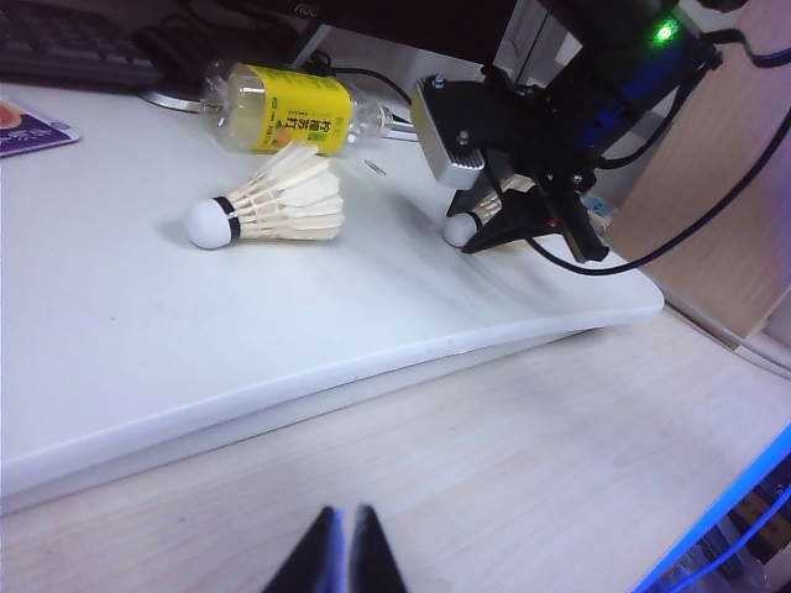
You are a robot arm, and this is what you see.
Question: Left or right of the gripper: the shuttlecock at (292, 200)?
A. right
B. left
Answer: B

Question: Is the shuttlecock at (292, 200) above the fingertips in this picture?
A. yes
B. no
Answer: A

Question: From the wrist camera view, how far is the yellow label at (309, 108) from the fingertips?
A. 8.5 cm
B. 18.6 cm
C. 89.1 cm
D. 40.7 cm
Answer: D

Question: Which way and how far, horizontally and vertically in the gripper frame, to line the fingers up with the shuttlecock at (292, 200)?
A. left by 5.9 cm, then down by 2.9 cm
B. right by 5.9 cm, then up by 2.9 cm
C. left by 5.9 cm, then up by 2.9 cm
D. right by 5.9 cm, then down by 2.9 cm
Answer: A

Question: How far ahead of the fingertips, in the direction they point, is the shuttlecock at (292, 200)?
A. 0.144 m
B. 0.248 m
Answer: B

